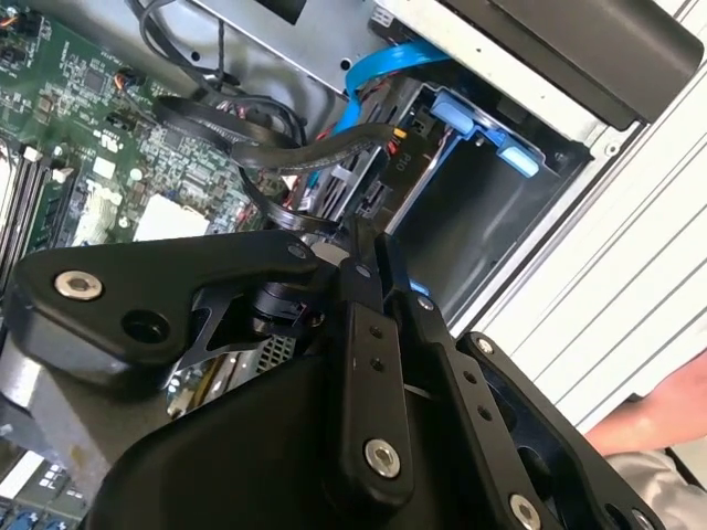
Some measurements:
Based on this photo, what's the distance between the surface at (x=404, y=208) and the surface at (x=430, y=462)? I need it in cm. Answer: 12.8 cm
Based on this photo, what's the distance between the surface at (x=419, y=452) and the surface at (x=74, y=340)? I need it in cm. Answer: 5.9 cm
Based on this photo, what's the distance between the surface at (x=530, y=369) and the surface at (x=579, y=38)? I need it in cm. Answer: 33.2 cm
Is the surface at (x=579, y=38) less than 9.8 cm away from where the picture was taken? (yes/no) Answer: No
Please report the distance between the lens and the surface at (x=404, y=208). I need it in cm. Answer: 19.0 cm
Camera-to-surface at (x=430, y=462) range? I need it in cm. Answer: 7.7 cm
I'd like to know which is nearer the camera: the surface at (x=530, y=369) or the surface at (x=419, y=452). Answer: The surface at (x=419, y=452)
